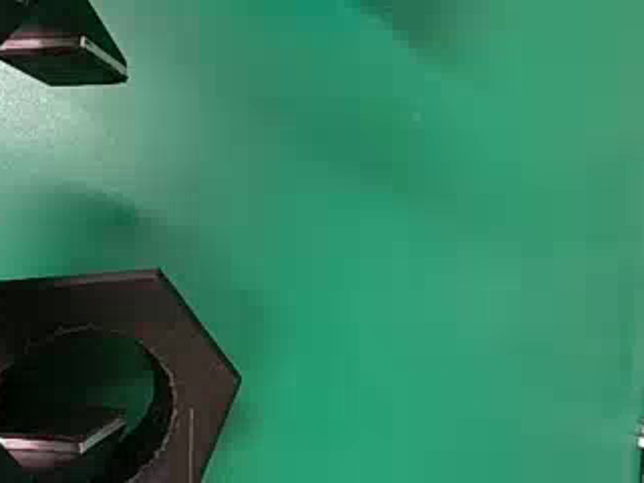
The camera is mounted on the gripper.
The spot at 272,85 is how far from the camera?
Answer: approximately 9.3 in
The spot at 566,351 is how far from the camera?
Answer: approximately 12.4 in
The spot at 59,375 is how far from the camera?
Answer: approximately 6.8 in
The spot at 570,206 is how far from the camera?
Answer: approximately 13.4 in
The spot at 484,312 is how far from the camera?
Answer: approximately 11.2 in
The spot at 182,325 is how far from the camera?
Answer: approximately 5.8 in
